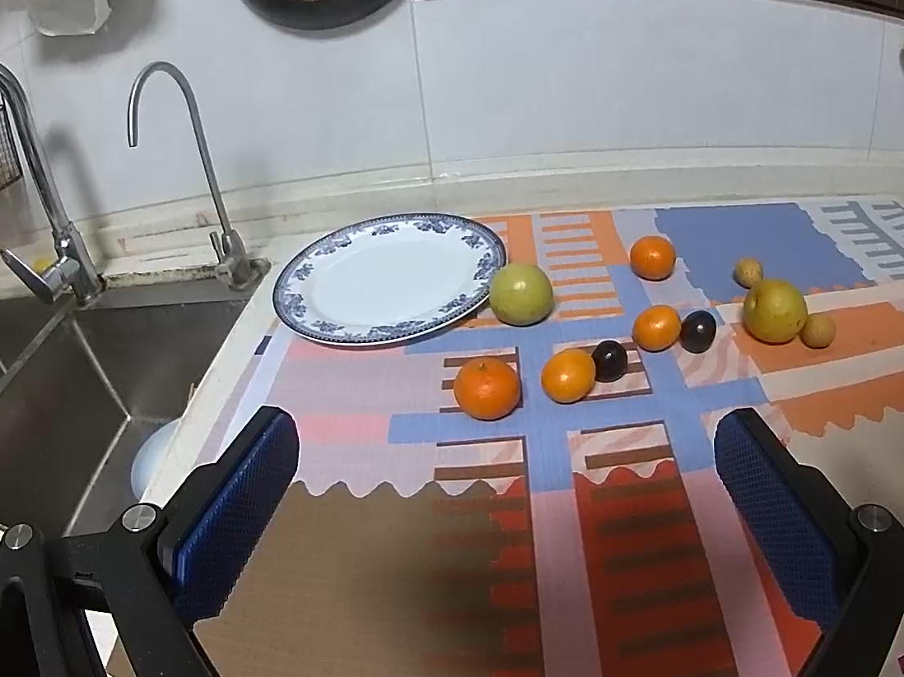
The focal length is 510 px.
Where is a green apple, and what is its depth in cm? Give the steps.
Position in the image: (519, 289)
Endpoints: (490, 294), (552, 294)
Span in the image = 552 - 490 = 62 px
True span: about 4.7 cm
Distance = focal length * true span / span in the image = 510 * 4.7 / 62 = 38.7 cm
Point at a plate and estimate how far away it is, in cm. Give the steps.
Position in the image: (395, 278)
Endpoints: (273, 301), (505, 259)
Span in the image = sqrt((505 - 273)^2 + (301 - 259)^2) = 236 px
True span: about 21.5 cm
Distance = focal length * true span / span in the image = 510 * 21.5 / 236 = 46.5 cm
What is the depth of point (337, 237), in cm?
52.2
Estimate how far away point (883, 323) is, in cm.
34.6
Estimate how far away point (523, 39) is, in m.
0.487
